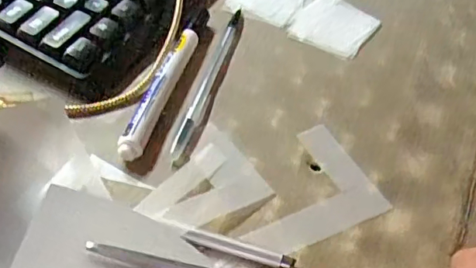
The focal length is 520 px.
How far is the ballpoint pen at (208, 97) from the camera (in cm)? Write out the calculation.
Edges: (241, 12), (175, 167)
True size across the line of sight ~ 11.3 cm
Size in pixels = sqrt((241 - 175)**2 + (167 - 12)**2) = 168 px
Depth = focal length * true size / size in pixels = 520 * 11.3 / 168 = 35.0 cm
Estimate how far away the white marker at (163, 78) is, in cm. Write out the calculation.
Edges: (203, 12), (126, 163)
True size across the line of sight ~ 11.1 cm
Size in pixels = sqrt((203 - 126)**2 + (163 - 12)**2) = 169 px
Depth = focal length * true size / size in pixels = 520 * 11.1 / 169 = 34.2 cm
